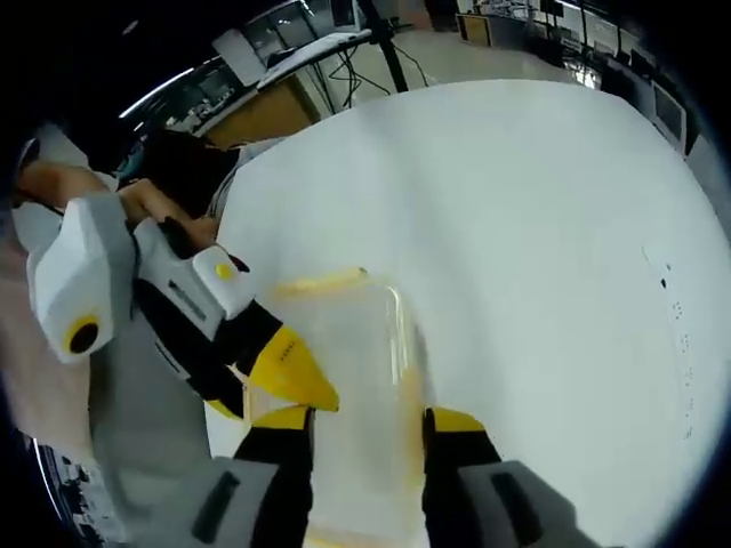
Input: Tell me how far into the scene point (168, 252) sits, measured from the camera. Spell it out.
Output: eight centimetres
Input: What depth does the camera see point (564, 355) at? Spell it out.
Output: fourteen centimetres
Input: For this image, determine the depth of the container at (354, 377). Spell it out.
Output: twenty centimetres
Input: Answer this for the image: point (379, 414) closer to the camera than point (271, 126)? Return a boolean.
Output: true
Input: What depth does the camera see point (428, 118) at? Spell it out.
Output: thirty centimetres
